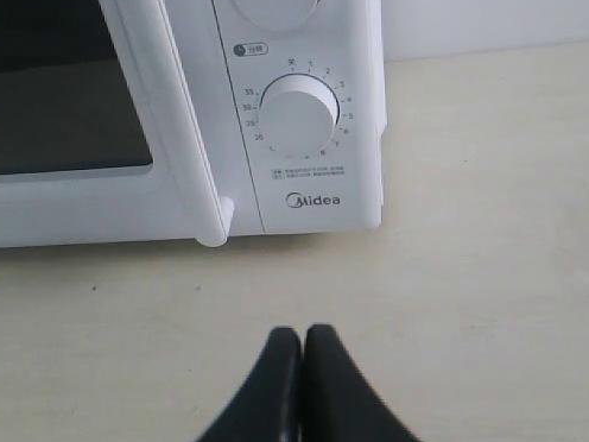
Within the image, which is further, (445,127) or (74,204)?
(445,127)

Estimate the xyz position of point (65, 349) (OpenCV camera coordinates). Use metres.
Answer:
(-0.144, 0.081, 0.376)

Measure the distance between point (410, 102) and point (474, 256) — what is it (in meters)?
0.238

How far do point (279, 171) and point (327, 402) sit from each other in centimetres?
29.0

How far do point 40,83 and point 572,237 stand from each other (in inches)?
13.67

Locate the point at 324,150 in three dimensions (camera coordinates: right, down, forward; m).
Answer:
(0.019, -0.043, 0.357)

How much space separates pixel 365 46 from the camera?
32.0cm

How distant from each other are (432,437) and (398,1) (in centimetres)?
47.4

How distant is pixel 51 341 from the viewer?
15.13 inches

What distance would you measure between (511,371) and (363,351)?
80 millimetres

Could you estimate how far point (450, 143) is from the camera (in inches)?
19.94

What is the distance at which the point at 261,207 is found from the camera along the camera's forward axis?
15.40 inches

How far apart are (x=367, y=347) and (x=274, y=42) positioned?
0.590ft

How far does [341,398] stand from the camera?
87 mm

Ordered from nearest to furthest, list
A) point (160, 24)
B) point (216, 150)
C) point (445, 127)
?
point (160, 24) → point (216, 150) → point (445, 127)

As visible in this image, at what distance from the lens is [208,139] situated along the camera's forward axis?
0.361 m

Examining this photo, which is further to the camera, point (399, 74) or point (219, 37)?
point (399, 74)

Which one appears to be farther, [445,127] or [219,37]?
[445,127]

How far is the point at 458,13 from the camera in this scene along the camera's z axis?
0.618 meters

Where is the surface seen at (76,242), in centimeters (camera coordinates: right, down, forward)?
(-15.5, 1.6, 42.1)

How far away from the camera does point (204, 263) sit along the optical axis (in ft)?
1.393

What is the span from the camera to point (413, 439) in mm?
78

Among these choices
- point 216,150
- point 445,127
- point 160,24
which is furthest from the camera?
point 445,127
